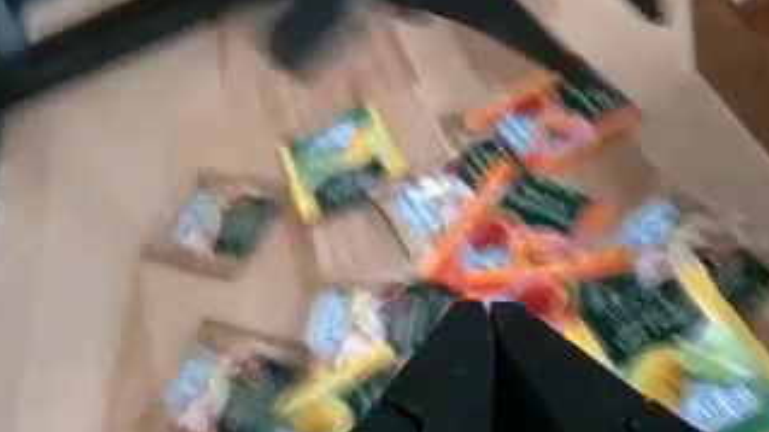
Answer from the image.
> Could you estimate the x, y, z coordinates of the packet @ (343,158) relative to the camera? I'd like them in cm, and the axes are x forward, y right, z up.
[45.5, -4.7, 2.2]
